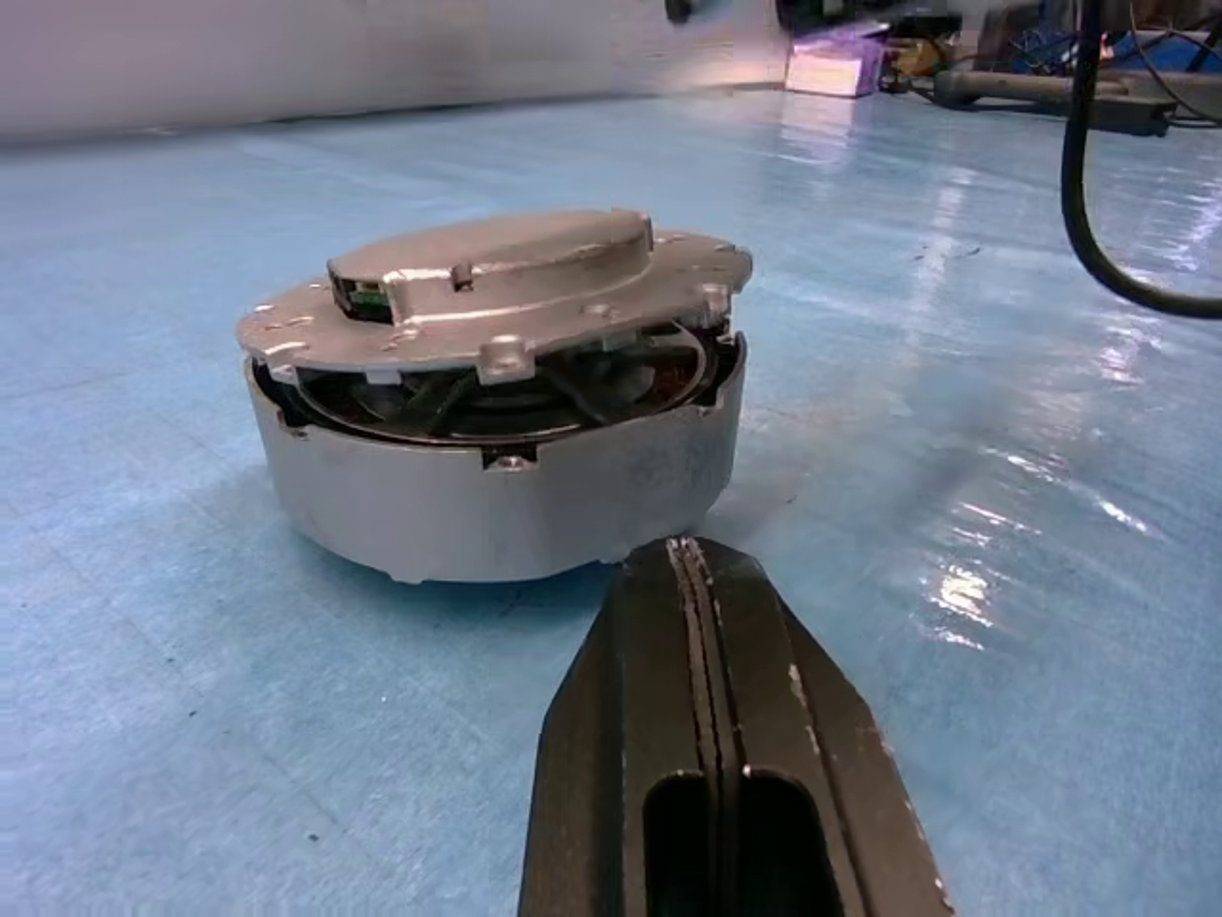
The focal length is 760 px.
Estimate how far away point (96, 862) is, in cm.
8.6
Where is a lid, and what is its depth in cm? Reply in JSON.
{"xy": [495, 285], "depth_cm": 10.6}
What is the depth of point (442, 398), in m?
0.109
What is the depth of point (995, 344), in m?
0.232
